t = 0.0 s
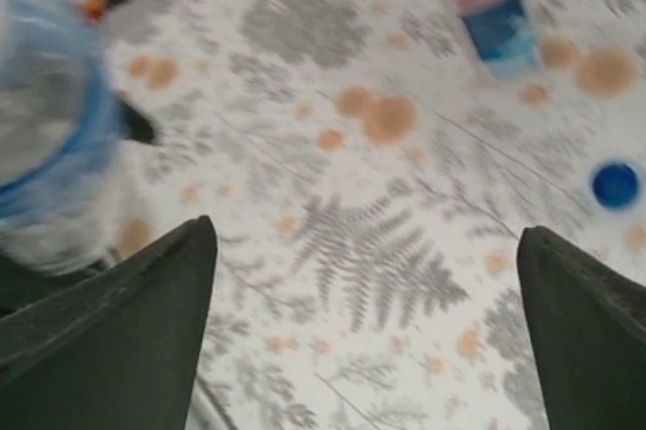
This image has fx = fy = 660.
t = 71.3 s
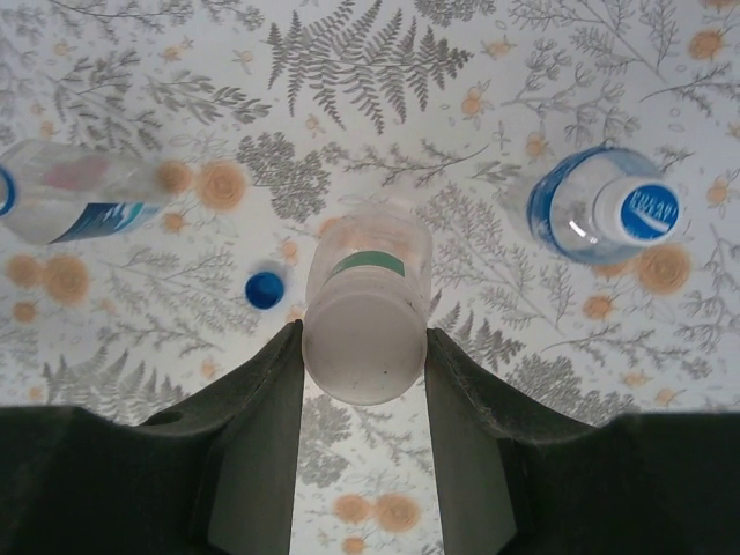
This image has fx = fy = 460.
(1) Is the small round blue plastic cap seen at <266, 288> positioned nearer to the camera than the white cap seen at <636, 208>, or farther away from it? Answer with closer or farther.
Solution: Farther.
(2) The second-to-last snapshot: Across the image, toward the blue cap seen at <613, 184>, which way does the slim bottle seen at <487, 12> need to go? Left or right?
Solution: Right.
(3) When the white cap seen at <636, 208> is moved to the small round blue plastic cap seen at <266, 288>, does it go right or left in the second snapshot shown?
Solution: Left.
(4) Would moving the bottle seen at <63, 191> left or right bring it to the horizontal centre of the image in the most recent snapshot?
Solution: Right.
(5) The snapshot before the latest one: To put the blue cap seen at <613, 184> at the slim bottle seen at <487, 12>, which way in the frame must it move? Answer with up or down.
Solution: Up.
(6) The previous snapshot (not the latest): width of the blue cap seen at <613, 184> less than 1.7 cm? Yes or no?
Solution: No.
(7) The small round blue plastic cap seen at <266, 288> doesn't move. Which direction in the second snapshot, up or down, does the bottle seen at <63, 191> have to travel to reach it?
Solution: Down.
